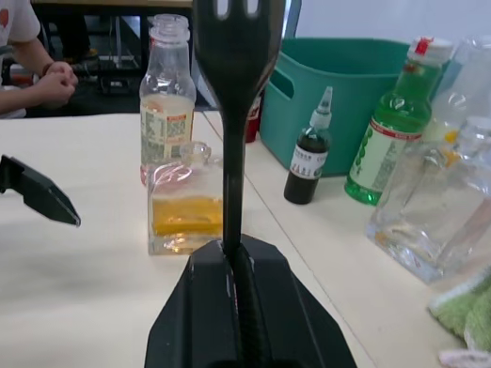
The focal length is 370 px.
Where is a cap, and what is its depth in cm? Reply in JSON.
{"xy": [430, 51], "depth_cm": 38.2}
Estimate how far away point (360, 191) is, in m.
0.481
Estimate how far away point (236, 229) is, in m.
0.088
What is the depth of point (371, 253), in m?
0.414
